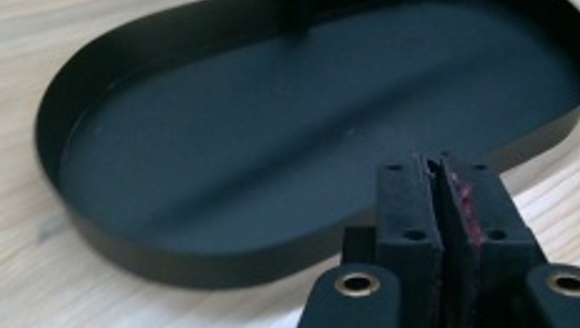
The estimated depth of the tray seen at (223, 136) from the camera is 28 centimetres.
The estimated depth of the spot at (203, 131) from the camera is 28 centimetres.
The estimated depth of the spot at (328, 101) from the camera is 29 centimetres.
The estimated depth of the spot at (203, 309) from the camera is 22 centimetres.
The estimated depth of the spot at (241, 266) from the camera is 21 centimetres.
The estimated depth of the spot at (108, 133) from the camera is 28 centimetres.
